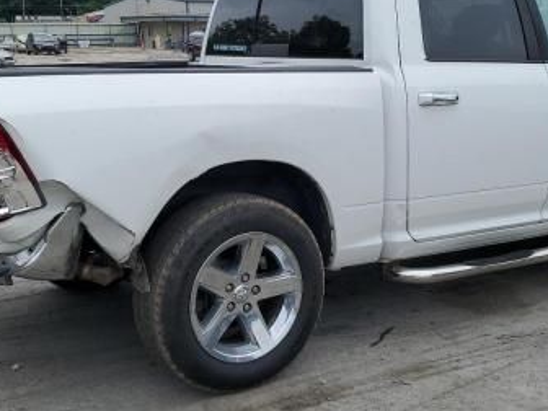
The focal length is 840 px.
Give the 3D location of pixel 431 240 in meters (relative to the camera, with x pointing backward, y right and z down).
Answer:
(-4.23, 0.80, 0.18)

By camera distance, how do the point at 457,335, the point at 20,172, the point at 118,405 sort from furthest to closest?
1. the point at 457,335
2. the point at 118,405
3. the point at 20,172

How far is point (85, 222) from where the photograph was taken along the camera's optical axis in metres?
3.29

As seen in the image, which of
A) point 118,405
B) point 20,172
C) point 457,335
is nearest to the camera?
point 20,172

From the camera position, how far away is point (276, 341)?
12.5 feet

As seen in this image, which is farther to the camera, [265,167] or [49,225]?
[265,167]

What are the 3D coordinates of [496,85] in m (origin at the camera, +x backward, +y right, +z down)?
(-4.31, 1.16, -0.62)

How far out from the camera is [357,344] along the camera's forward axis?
14.3ft

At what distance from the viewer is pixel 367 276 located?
5.52 m

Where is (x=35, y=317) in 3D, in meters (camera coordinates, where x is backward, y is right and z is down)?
(-4.84, -1.36, 0.63)

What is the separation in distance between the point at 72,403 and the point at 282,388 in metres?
0.93

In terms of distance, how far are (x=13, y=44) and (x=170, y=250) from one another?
7499 cm

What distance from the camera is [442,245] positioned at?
4.29 m

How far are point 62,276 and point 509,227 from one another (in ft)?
7.95

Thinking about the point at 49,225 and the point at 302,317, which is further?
the point at 302,317

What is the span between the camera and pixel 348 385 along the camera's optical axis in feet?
12.7

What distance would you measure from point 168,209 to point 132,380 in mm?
895

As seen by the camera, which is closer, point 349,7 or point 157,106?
point 157,106

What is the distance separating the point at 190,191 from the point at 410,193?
1110 mm

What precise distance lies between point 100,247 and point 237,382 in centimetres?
87

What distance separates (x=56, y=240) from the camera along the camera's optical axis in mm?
3253

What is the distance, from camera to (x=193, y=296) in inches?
138

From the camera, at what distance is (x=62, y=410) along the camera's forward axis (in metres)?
3.70
